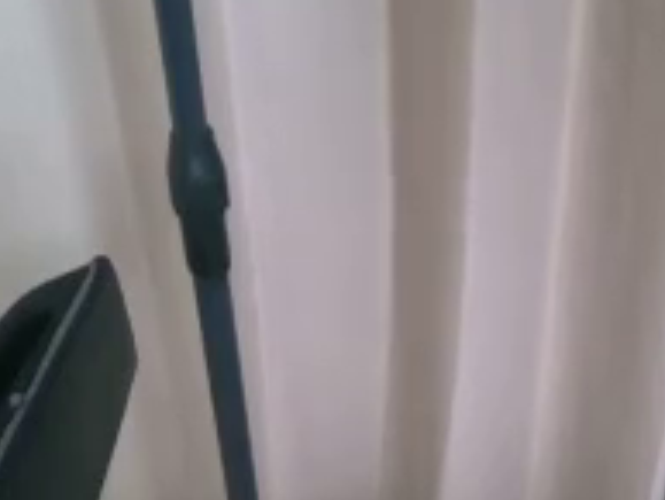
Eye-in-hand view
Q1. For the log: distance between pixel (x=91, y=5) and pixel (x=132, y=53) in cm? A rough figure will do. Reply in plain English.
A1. My estimate is 4cm.

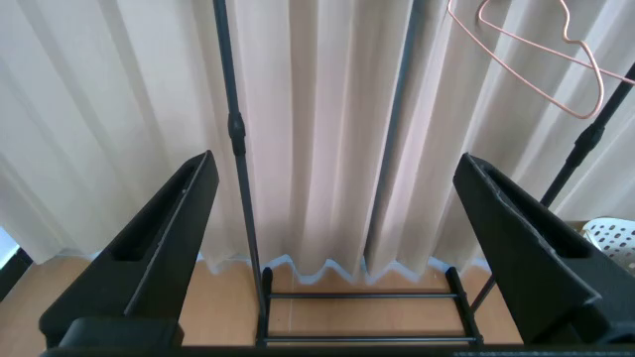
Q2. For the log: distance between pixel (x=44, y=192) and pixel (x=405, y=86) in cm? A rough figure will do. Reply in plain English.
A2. My estimate is 123cm.

